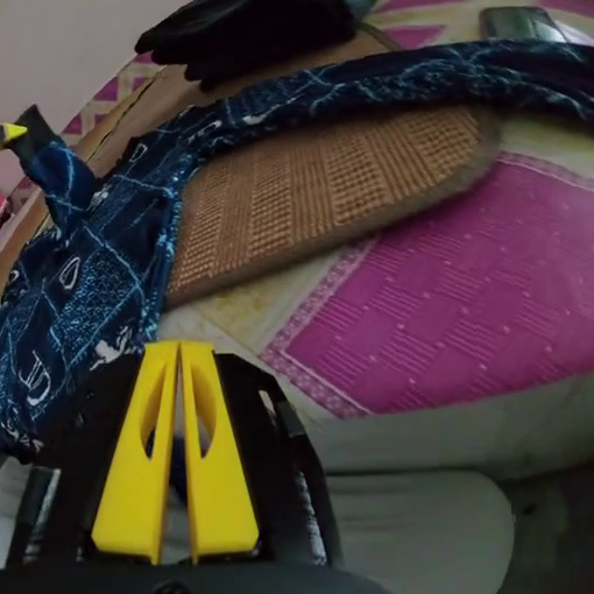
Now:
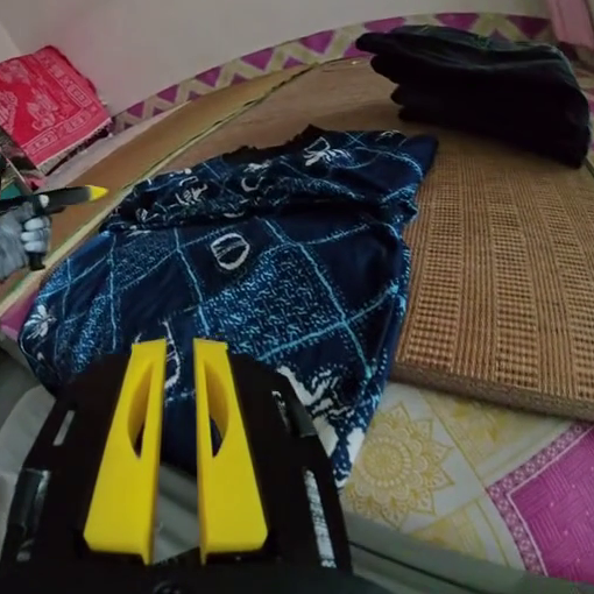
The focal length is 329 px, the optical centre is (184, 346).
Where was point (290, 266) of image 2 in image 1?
[102, 263]
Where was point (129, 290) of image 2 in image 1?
[21, 340]
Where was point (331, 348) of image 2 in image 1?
[128, 309]
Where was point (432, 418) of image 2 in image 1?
[202, 322]
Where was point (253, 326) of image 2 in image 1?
[85, 322]
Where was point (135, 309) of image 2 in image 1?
[23, 352]
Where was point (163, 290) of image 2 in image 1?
[37, 328]
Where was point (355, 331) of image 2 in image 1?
[143, 287]
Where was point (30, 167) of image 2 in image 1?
out of view
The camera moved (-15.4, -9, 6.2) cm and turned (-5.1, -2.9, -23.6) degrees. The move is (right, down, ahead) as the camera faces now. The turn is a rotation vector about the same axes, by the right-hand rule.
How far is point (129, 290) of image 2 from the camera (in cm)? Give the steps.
Match in image 1: (21, 340)
Lens distortion: too large to triangulate
Depth ≈ 53.4 cm
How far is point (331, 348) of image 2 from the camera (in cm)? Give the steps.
Match in image 1: (128, 309)
Lens distortion: too large to triangulate
Depth ≈ 28.9 cm
